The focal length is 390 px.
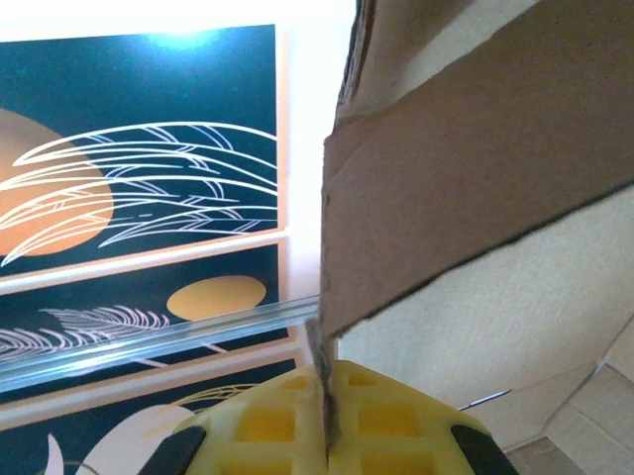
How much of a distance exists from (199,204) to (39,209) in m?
0.177

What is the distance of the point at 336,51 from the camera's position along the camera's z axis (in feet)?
1.251

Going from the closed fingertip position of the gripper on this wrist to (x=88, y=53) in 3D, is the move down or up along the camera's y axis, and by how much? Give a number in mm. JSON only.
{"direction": "up", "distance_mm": 190}

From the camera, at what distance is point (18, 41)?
301 mm

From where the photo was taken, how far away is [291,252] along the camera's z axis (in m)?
0.665

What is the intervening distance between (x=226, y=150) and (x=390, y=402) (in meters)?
0.415

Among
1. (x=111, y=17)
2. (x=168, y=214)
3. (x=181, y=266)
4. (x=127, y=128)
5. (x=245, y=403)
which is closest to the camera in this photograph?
(x=245, y=403)

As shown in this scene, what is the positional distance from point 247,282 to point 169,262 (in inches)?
6.11

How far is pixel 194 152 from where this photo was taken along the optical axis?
0.437m

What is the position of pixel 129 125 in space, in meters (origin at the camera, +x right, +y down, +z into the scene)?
(-0.186, -0.116, 0.386)

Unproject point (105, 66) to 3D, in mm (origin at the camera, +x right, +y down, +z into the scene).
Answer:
(-182, -151, 334)

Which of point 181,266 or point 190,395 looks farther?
point 190,395

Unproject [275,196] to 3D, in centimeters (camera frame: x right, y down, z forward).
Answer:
(-5.6, -6.2, 53.5)

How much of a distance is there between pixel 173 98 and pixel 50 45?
102mm

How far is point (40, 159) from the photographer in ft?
1.277

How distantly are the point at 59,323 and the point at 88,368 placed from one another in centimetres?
13.9

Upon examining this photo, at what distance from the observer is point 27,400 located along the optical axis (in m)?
0.704

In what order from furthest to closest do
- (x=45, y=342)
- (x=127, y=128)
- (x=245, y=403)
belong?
(x=45, y=342)
(x=127, y=128)
(x=245, y=403)

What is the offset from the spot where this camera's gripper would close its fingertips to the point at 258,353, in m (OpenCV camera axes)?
(-0.119, 0.190, 0.689)

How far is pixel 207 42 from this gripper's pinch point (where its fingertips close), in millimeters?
339

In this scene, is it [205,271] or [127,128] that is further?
[205,271]

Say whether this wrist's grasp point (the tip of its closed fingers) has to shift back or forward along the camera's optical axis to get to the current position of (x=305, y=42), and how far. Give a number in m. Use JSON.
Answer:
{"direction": "forward", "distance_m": 0.272}

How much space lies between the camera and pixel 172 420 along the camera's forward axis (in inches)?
27.77

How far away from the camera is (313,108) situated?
0.430 m

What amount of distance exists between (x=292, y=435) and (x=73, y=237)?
519 millimetres

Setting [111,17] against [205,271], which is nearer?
[111,17]

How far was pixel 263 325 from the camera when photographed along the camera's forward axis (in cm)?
79.7
